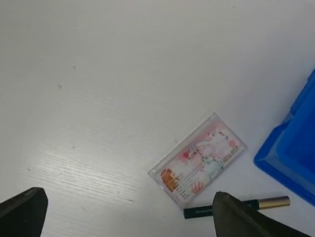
quick check: the pinkish packet at (197, 161) left or right of the tool tip
Right

How far forward until the jaws are level with the pinkish packet at (197, 161)?
About 16.5 cm

